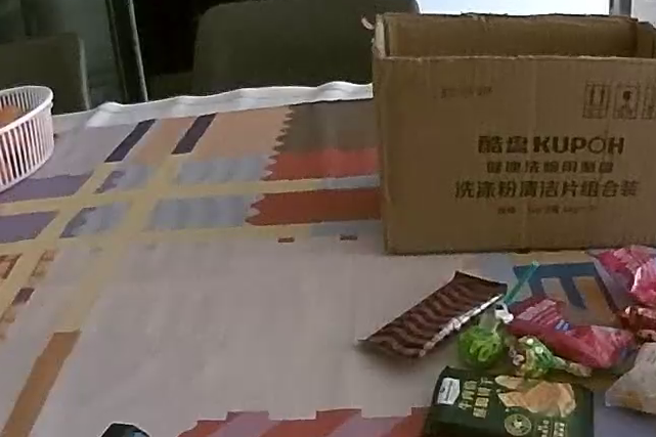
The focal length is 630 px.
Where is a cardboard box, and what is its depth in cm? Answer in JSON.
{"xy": [523, 134], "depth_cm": 41.3}
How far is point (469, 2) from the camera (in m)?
1.52
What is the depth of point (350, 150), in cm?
64.6
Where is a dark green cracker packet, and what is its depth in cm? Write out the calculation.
Pixel: (477, 406)
Endpoints: (432, 401), (592, 423)
Size in the image = sqrt((592 - 432)^2 + (423 - 401)^2) = 162 px
Physical size ≈ 8.6 cm
Depth = focal length * physical size / size in the image = 630 * 8.6 / 162 = 33.4 cm
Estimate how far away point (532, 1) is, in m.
1.53
